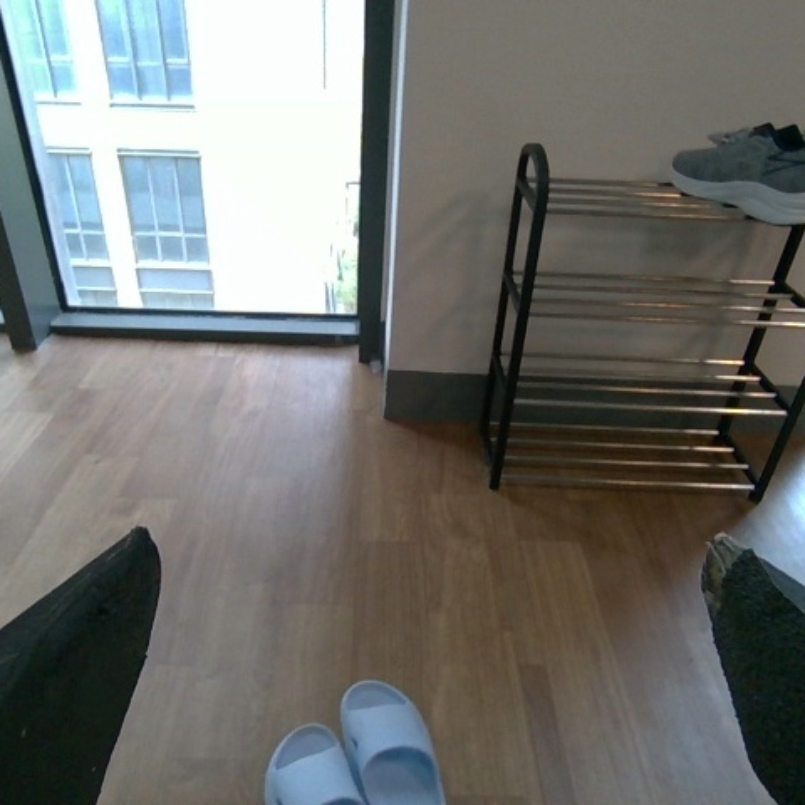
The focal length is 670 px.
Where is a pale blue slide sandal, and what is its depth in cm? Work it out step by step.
Location: (386, 733)
Opposite edges: (347, 756), (429, 736)
Size in the image = sqrt((429 - 347)^2 + (756 - 736)^2) = 84 px
Real size ≈ 9.2 cm
Depth = focal length * real size / size in the image = 670 * 9.2 / 84 = 73.4 cm
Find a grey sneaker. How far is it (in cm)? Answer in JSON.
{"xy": [765, 171], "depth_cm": 84.2}
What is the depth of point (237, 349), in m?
1.54
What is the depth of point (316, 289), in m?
1.79
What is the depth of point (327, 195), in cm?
168.2
